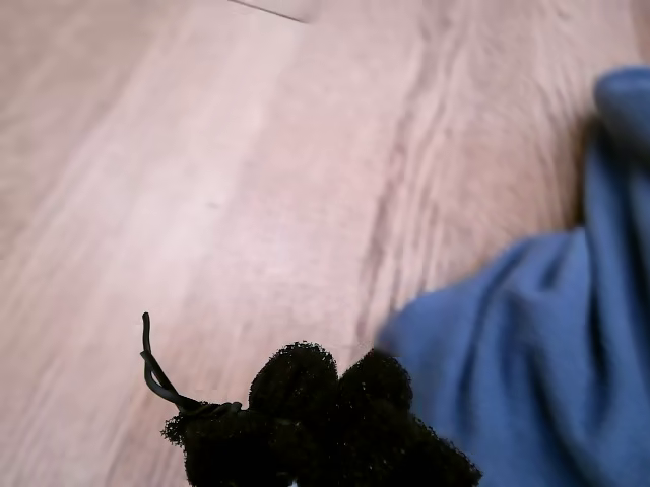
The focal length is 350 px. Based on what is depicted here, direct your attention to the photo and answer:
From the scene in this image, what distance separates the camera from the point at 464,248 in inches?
6.49

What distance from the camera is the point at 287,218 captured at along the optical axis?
0.514 ft
